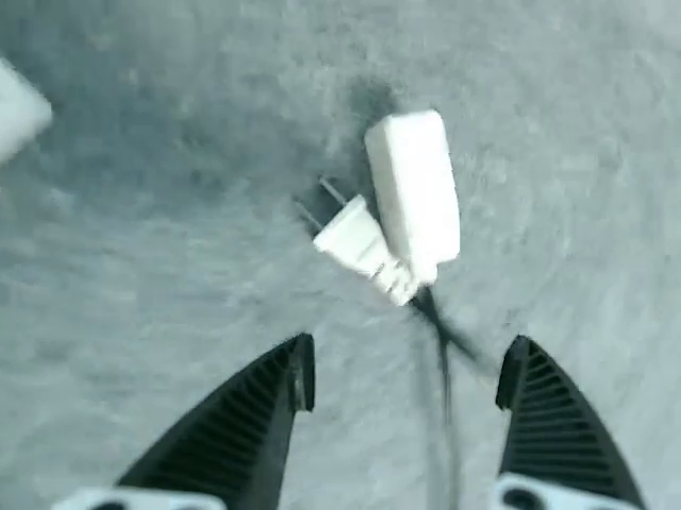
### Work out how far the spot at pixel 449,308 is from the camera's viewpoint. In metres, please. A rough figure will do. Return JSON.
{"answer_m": 0.20}

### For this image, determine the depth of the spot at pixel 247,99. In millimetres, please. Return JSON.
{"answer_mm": 178}

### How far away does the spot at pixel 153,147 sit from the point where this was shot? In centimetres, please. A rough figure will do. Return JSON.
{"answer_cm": 17}

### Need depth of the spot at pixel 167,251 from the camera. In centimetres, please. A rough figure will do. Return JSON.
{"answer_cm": 17}

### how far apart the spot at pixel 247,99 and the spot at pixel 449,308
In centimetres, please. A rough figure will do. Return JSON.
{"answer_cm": 11}

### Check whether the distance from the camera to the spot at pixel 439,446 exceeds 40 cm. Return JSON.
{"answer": false}

